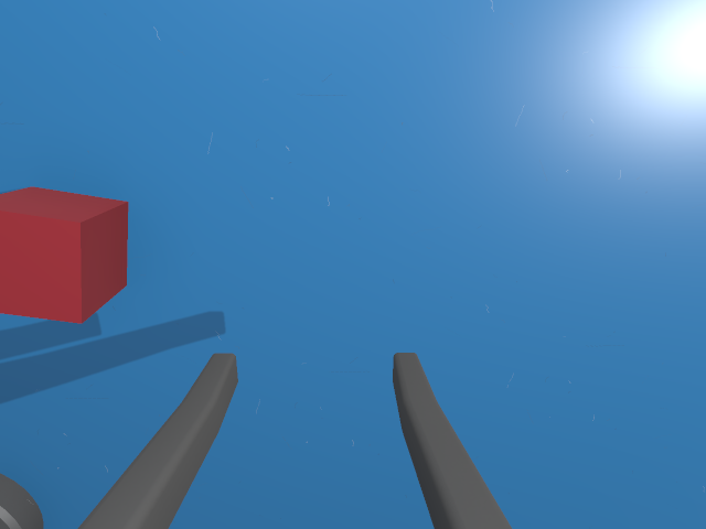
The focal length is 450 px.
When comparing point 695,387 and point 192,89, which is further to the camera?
point 695,387

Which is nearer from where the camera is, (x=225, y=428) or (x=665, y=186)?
(x=665, y=186)

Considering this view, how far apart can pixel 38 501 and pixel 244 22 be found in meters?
0.323

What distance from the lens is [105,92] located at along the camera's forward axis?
8.54 inches

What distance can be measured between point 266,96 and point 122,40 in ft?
0.230

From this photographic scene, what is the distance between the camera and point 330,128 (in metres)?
0.228

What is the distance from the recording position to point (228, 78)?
0.715 feet

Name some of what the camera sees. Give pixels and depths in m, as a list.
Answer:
- cube [61, 254]: 0.193 m

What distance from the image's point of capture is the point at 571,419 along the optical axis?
0.294 meters

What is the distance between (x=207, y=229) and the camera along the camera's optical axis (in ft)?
0.791

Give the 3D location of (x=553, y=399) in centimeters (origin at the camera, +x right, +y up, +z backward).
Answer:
(13.0, -8.8, -28.9)

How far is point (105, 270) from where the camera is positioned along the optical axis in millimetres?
219

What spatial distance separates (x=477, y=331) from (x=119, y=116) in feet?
0.746

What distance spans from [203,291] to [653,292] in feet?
0.872

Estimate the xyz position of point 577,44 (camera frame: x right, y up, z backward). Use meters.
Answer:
(0.111, 0.109, -0.221)

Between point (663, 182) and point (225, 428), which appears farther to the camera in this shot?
point (225, 428)

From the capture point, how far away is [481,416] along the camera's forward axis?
290 mm

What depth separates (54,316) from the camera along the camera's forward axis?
0.662ft
